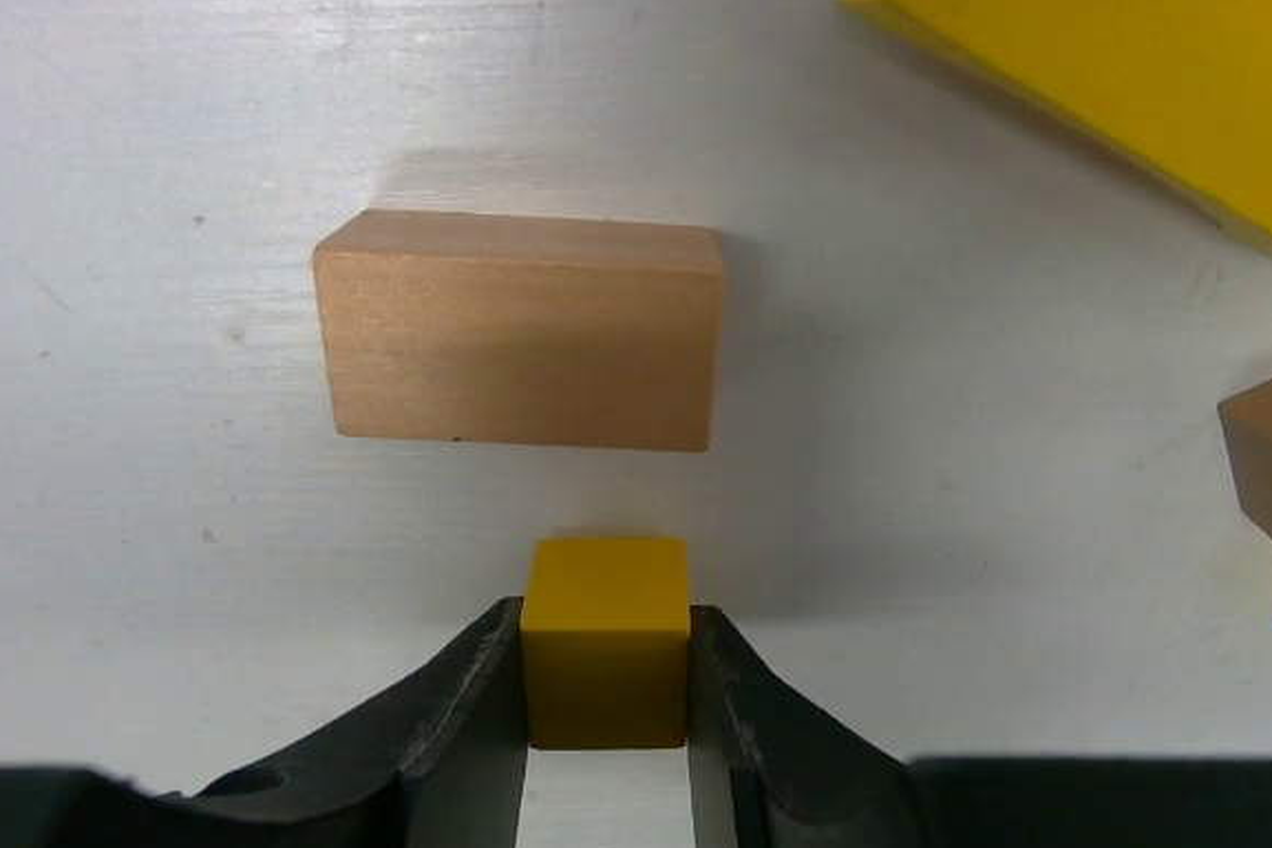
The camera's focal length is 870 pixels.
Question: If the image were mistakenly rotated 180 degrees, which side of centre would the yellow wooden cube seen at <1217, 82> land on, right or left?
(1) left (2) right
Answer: (1)

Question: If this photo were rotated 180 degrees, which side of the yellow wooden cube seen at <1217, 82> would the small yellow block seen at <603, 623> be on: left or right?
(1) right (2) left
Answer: (1)

